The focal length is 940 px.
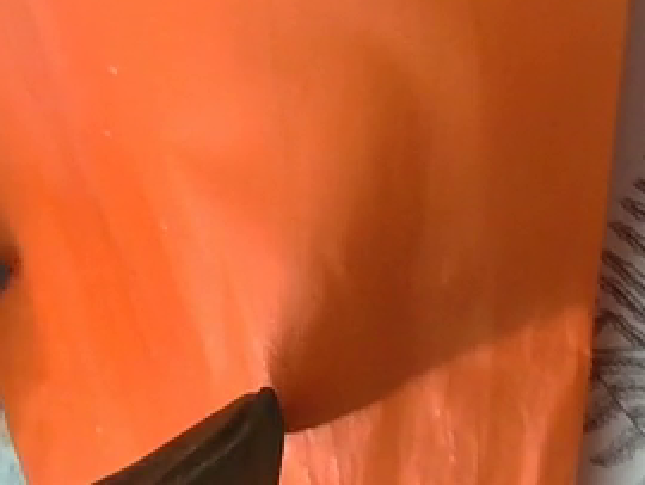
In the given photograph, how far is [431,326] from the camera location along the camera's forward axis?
170mm

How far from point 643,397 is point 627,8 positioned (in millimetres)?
63

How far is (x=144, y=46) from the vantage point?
210 mm

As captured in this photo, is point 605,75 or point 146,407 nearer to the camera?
point 605,75

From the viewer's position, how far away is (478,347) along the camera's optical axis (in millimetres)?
165

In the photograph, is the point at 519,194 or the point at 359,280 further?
the point at 359,280

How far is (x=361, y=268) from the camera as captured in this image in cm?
17.7

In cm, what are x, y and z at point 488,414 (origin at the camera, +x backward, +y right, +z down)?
(-16.8, 3.0, 3.1)

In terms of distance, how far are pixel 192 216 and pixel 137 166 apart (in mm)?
21

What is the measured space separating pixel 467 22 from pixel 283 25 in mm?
42

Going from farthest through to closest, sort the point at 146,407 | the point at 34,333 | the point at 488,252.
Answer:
the point at 34,333 → the point at 146,407 → the point at 488,252

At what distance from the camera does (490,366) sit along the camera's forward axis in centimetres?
16.5

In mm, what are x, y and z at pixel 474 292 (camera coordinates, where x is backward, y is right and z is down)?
(-162, 26, 9)

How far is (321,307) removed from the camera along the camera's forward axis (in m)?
0.188

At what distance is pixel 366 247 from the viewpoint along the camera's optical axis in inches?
6.89

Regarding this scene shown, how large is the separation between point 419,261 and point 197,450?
0.061m

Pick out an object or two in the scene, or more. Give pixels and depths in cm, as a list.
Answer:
- paper (252, 41): 18.4 cm

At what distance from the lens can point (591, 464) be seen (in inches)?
6.48
